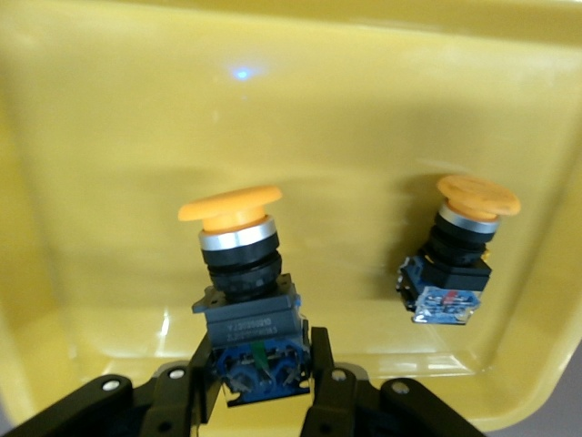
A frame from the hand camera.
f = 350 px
[INFO] viewer distance to pixel <337, 201> (cm): 19.1
[INFO] viewer distance to the yellow-capped button at <242, 297> (cm): 12.9
[INFO] viewer distance to pixel <273, 36> (cm): 15.5
